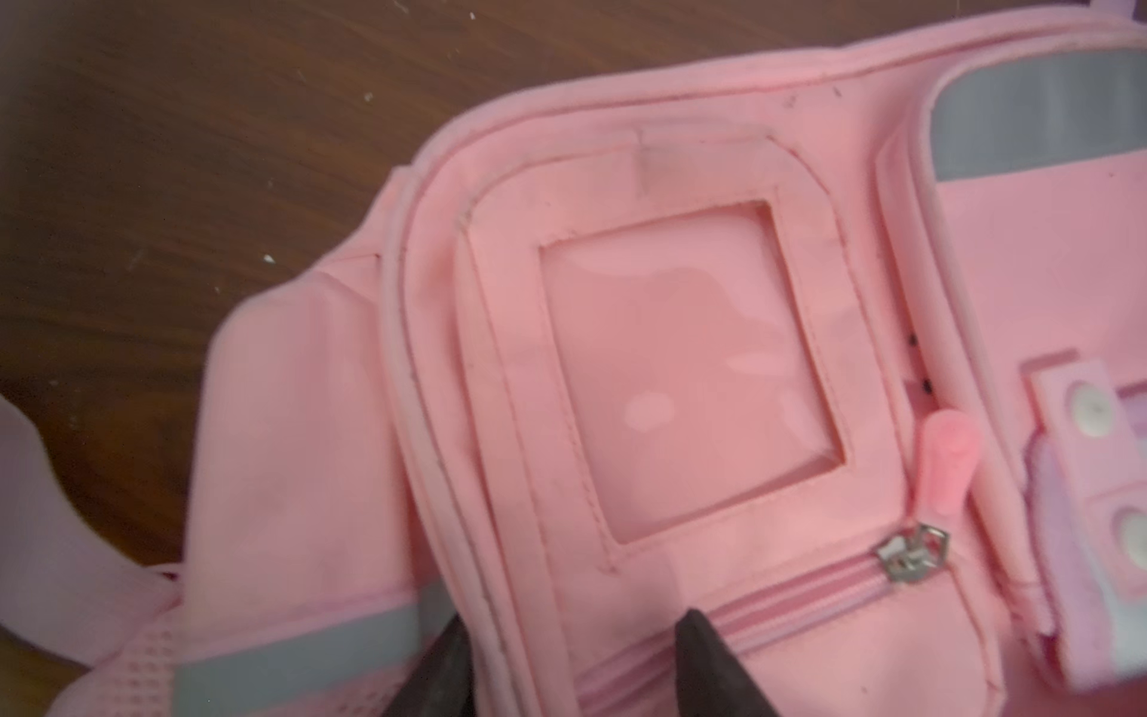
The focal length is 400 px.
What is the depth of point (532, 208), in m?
0.103
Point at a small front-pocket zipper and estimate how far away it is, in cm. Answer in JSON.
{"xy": [945, 466], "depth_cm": 10.9}
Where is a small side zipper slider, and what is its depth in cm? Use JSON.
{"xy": [914, 554], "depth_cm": 10.9}
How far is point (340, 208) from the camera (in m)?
0.138
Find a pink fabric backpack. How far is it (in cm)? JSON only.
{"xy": [718, 307], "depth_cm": 11.3}
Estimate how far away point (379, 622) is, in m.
0.096
